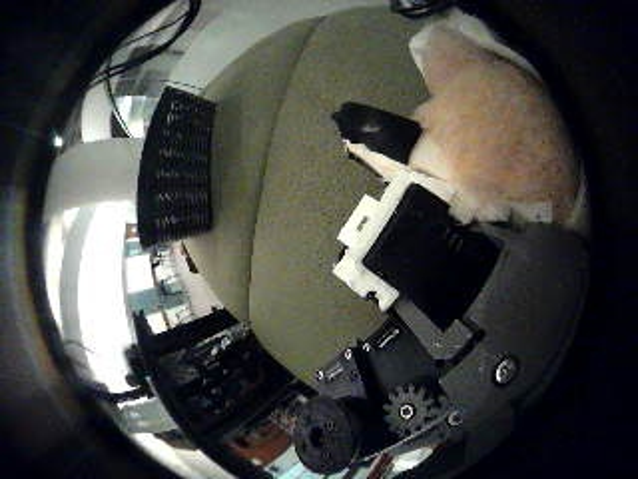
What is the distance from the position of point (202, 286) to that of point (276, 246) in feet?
8.344

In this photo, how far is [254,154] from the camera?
19.0 centimetres

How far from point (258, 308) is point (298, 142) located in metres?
0.259

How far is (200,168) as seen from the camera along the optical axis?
23.1cm

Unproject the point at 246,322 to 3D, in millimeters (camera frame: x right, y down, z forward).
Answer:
(-153, 187, 281)

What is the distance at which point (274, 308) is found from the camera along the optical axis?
21.1 cm

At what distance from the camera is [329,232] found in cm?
14.4

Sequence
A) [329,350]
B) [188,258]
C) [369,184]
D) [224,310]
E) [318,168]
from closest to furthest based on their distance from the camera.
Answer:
[369,184] < [318,168] < [329,350] < [224,310] < [188,258]

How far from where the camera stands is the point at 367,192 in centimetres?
12.1

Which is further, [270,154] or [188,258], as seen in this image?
[188,258]

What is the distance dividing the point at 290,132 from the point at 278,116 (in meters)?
0.041

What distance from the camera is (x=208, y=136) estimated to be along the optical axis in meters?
0.238

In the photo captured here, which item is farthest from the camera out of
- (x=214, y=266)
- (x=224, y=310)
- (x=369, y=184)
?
(x=224, y=310)

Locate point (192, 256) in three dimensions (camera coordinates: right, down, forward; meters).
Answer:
(-0.453, 0.073, 0.447)

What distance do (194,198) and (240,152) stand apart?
123mm

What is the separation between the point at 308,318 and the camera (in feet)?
0.578

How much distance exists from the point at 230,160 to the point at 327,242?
0.226 m

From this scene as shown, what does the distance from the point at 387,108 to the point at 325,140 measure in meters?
0.066

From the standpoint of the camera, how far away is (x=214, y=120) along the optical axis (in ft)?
0.814

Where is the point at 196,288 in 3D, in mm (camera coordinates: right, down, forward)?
(-2206, 954, 2201)

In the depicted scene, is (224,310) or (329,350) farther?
(224,310)

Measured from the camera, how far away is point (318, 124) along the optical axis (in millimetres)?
135
